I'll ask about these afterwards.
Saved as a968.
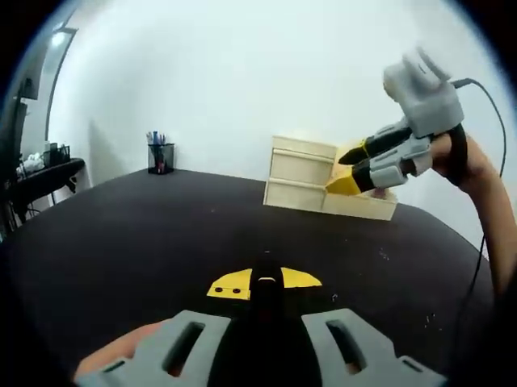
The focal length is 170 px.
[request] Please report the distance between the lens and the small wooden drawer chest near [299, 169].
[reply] The estimated depth of the small wooden drawer chest near [299, 169] from the camera is 34.2 centimeters.
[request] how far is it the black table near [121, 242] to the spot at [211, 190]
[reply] The straight-line distance between the black table near [121, 242] and the spot at [211, 190] is 27.1 centimeters.
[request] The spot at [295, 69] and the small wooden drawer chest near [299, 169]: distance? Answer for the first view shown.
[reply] distance from the spot at [295, 69] to the small wooden drawer chest near [299, 169] is roughly 37.5 centimeters
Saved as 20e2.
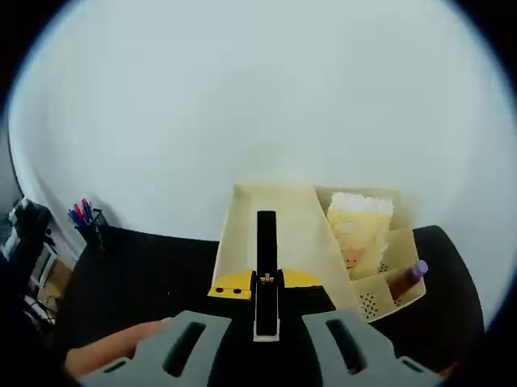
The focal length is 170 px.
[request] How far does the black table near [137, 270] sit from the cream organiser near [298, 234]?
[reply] From the cream organiser near [298, 234] to the black table near [137, 270] it is 33.5 centimeters.
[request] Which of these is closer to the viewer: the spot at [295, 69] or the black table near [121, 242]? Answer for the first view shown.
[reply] Of the spot at [295, 69] and the black table near [121, 242], the lower depth value goes to the black table near [121, 242].
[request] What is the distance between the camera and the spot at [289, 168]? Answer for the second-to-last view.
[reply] The spot at [289, 168] has a depth from the camera of 34.4 centimeters.
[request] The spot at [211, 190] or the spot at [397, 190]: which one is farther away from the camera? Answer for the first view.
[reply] Comparing how far the spot at [211, 190] and the spot at [397, 190] are from the camera, the farther is the spot at [397, 190].
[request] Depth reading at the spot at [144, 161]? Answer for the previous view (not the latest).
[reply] Measured from the camera, the spot at [144, 161] is 57.5 centimeters away.
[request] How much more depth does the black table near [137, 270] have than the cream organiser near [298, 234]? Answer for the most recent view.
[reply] How much farther the black table near [137, 270] is than the cream organiser near [298, 234] from the camera: 7.4 centimeters.
